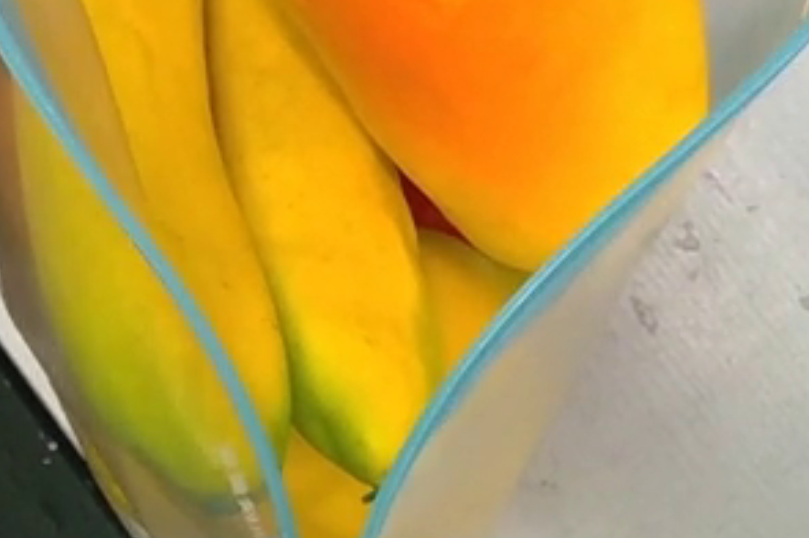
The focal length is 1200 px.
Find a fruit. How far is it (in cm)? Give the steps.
Location: (311, 177)
Edge pixels: (241, 206), (390, 166)
Apparent size = sqrt((390 - 241)^2 + (206 - 166)^2) = 154 px
Actual size: about 2.6 cm
Distance = focal length * actual size / apparent size = 1200 * 2.6 / 154 = 20.3 cm
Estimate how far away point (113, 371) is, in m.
0.179
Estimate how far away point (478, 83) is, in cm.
18.0
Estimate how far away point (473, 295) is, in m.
0.203
